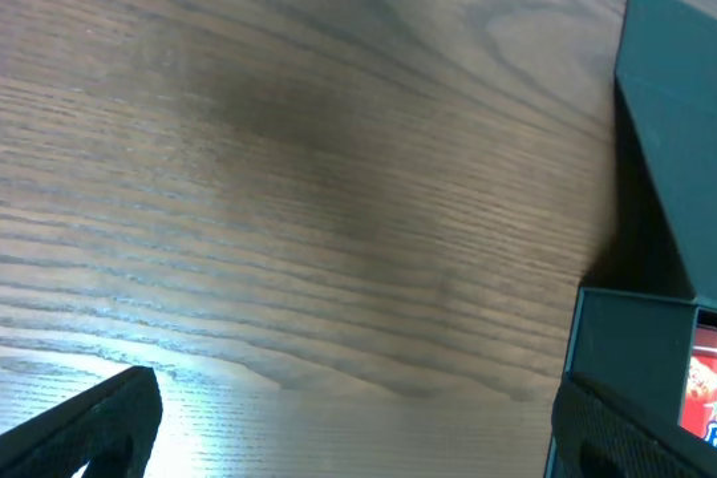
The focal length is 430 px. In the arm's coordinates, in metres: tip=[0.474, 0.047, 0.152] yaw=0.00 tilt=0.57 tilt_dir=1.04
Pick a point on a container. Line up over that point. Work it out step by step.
Container: at (695, 158)
Going straight down, the gripper lands at: (264, 304)
Gap right in the picture ~ 0.296 m
Gap up in the picture ~ 0.101 m
Picture right, in the arm's axes = (cos(yaw), sin(yaw)) = (cos(0.00), sin(0.00)) = (1.000, 0.000)
Picture up, in the arm's axes = (-sin(yaw), cos(yaw)) = (0.000, 1.000)
Move = gap right * picture right + gap up * picture up = 0.296 * (1.000, 0.000) + 0.101 * (0.000, 1.000) = (0.296, 0.101) m
Target = tip + move = (0.474, 0.047) + (0.296, 0.101) = (0.770, 0.148) m
Distance to move = sqrt(0.296**2 + 0.101**2) = 0.313 m
Lined up before the move (within 0.02 m)? 0.313 >= 0.02, so no
